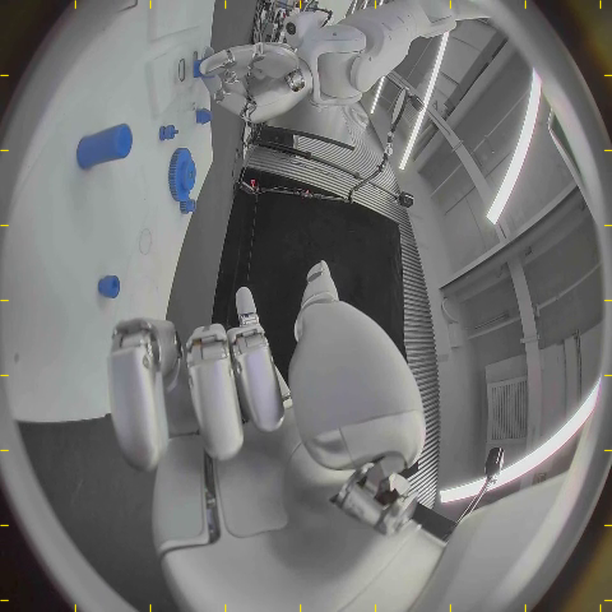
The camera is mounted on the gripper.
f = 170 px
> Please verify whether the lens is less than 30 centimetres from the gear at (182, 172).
yes
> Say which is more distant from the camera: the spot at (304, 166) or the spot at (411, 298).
the spot at (411, 298)
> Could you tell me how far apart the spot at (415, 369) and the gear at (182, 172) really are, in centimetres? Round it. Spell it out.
one hundred forty-one centimetres
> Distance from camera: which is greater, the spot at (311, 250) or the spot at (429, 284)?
the spot at (429, 284)
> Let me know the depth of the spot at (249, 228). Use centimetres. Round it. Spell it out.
eighty-five centimetres
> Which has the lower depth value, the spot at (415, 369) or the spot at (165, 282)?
the spot at (165, 282)
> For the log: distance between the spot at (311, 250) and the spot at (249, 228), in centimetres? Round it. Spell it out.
thirty-five centimetres
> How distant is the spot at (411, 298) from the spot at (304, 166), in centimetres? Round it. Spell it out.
one hundred six centimetres
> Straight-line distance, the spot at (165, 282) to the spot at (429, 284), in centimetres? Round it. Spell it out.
one hundred seventy-two centimetres
